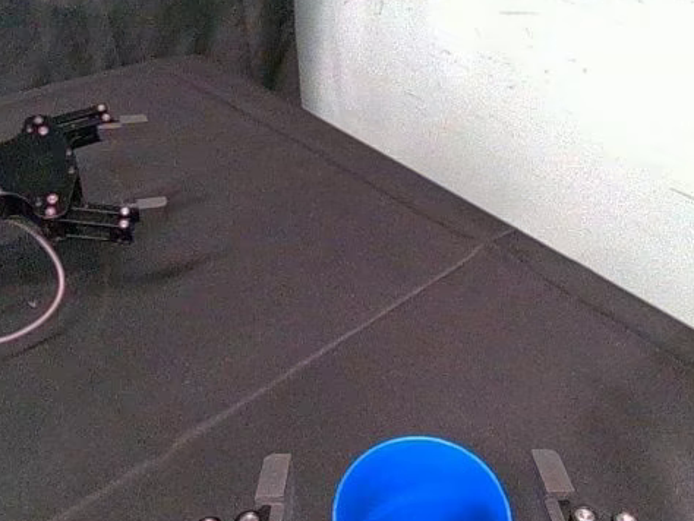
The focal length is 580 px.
Say the depth of the surface at x=98, y=464. (in metres) A rough figure will do. Answer in JSON.
=> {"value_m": 0.33}
Who is nearer to the camera, the surface at x=113, y=438 or the surface at x=104, y=196? Answer in JSON.
=> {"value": "surface at x=113, y=438"}
What is the distance between the surface at x=98, y=464 and the surface at x=106, y=47, measured point to point? (in metres) A rough figure will do. Answer in JSON.
=> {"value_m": 0.64}
